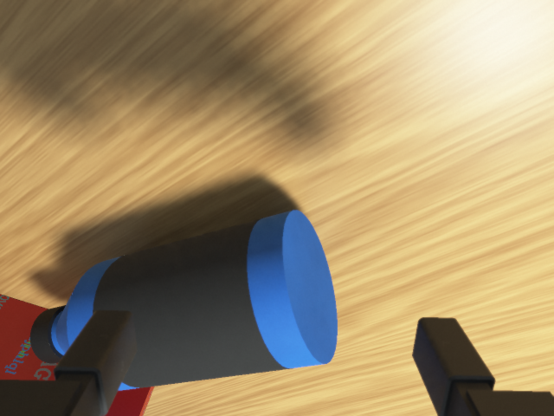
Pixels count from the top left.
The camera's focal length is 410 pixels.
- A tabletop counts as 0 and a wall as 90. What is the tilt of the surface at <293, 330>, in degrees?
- 18°
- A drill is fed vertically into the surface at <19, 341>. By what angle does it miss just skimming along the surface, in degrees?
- 0°
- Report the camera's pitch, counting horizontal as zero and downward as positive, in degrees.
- 52°
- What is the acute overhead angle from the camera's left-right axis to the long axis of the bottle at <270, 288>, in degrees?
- 24°
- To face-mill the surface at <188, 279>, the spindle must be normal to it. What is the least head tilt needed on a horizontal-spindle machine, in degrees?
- 24°
